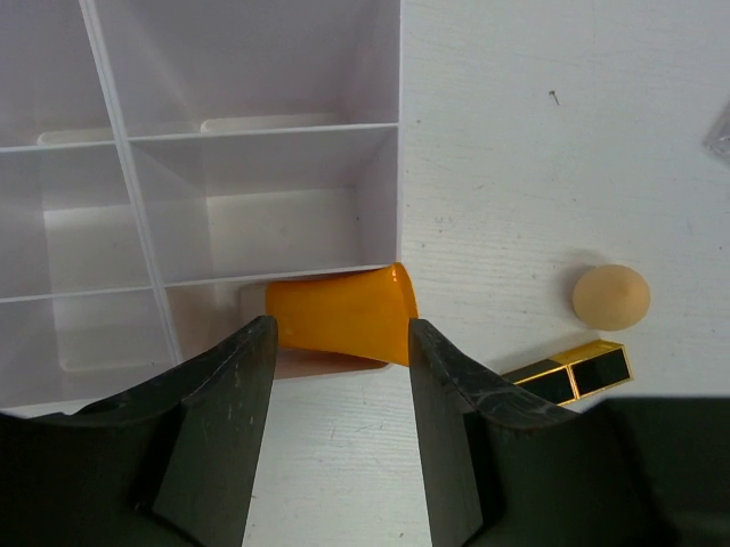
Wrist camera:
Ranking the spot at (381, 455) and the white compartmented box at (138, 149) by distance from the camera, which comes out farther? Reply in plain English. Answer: Ranking the spot at (381, 455) and the white compartmented box at (138, 149) by depth, the farther comes out as the spot at (381, 455).
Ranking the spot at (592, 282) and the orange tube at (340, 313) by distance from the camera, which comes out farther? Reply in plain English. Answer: Ranking the spot at (592, 282) and the orange tube at (340, 313) by depth, the farther comes out as the spot at (592, 282).
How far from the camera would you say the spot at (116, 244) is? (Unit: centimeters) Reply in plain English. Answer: The distance from the camera to the spot at (116, 244) is 25.8 centimeters.
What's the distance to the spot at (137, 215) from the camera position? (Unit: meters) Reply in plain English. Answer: The spot at (137, 215) has a depth from the camera of 0.161 meters.
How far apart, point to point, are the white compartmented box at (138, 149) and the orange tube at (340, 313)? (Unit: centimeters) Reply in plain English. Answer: The direct distance between the white compartmented box at (138, 149) and the orange tube at (340, 313) works out to 10.1 centimeters.
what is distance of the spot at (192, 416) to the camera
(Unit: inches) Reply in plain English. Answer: Along the camera's viewing axis, the spot at (192, 416) is 3.0 inches out.
